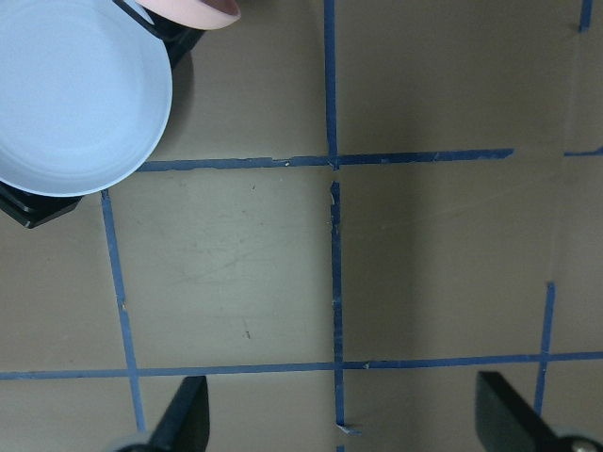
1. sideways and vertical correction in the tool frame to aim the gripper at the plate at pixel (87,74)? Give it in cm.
left: 22.0 cm, up: 17.3 cm
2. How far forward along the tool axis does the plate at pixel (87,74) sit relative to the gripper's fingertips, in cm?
about 27.3 cm
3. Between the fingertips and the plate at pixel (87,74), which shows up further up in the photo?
the plate at pixel (87,74)
